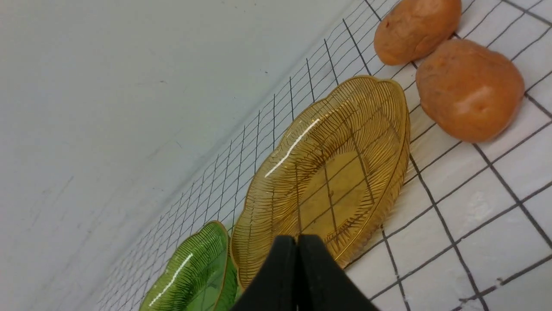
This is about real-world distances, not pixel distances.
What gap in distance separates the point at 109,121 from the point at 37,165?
0.21 m

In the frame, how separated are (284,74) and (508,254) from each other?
62.0cm

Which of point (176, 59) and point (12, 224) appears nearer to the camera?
point (176, 59)

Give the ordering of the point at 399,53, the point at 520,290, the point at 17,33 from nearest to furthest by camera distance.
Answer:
the point at 520,290 → the point at 399,53 → the point at 17,33

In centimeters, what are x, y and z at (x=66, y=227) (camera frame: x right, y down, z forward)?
(-55.3, 16.4, 99.8)

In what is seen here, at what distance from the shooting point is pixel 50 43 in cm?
72.1

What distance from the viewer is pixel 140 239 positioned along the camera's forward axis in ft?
3.30

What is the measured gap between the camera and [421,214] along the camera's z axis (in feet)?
1.00

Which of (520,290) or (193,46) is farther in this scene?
(193,46)

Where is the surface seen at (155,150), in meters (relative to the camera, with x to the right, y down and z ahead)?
(-0.292, -0.028, 0.886)

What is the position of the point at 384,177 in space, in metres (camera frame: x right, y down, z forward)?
(0.093, 0.014, 0.362)

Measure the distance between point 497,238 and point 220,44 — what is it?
628mm

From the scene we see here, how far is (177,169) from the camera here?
36.39 inches

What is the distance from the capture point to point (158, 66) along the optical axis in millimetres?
767

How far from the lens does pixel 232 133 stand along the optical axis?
866 millimetres

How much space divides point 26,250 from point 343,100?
3.236 feet

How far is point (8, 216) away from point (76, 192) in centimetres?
18.8

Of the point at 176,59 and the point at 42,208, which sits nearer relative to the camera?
the point at 176,59

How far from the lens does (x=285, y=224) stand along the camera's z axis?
458 mm

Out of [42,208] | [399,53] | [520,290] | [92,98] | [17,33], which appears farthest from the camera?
[42,208]

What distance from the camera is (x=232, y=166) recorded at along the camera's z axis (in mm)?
743

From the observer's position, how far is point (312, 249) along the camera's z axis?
104mm

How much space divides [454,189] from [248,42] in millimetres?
559
